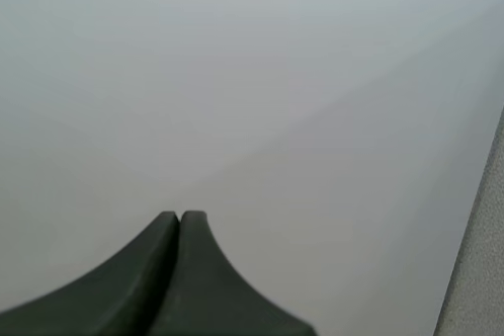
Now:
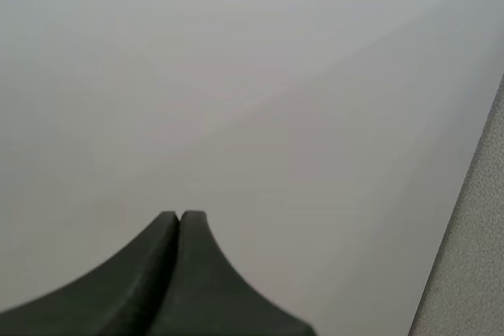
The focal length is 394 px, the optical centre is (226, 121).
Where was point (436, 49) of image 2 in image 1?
[436, 80]
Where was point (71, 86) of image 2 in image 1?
[82, 131]
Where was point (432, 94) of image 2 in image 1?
[435, 125]
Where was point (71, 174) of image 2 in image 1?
[83, 215]
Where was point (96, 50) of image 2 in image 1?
[106, 95]
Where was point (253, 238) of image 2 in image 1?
[262, 272]
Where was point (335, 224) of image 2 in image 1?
[344, 256]
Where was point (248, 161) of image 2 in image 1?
[255, 197]
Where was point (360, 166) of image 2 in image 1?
[367, 198]
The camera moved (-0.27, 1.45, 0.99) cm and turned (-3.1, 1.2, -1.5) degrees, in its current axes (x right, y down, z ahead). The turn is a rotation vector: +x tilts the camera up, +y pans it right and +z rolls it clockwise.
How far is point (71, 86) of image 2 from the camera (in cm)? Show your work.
In image 1: (82, 131)
Lens distortion: small
With the camera's turn undone = (82, 131) rotated by (3.1, -1.2, 1.5) degrees = (73, 106)
Parallax in y = 106 − 86 = 20 px
Pixels from centre = 106 − 121 = -15 px
Depth = (focal length × move down − pixels from centre × move ahead) ÷ parallax = (394 × 1.45 − (-15) × 0.99) ÷ 20 = (571.3 − (-14.85)) ÷ 20 = 586.15 ÷ 20 = 29.3 cm
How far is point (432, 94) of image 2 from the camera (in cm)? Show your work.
In image 1: (435, 125)
Lens distortion: small
With the camera's turn undone = (435, 125) rotated by (3.1, -1.2, 1.5) degrees = (425, 109)
Parallax in y = 109 − 94 = 15 px
Pixels from centre = 109 − 121 = -12 px
Depth = (focal length × move down − pixels from centre × move ahead) ÷ parallax = (394 × 1.45 − (-12) × 0.99) ÷ 15 = (571.3 − (-11.88)) ÷ 15 = 583.18 ÷ 15 = 38.9 cm
